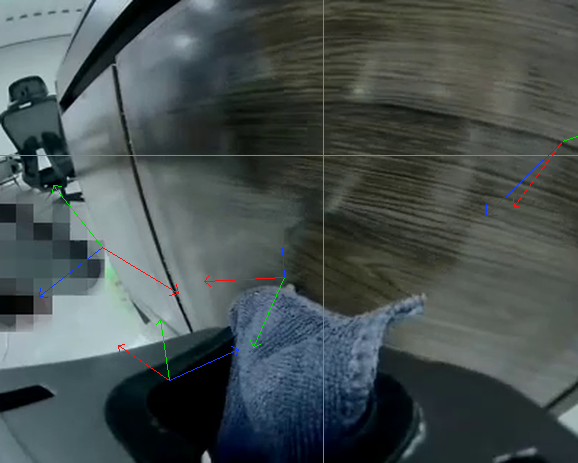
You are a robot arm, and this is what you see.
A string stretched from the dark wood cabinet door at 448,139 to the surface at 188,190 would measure 15.4 centimeters.
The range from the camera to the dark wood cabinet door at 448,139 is 6.2 centimeters.
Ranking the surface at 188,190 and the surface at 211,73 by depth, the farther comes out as the surface at 188,190.
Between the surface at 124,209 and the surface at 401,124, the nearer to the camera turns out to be the surface at 401,124.
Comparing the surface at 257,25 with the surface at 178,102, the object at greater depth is the surface at 178,102.
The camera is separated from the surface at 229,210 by 13.5 centimeters.
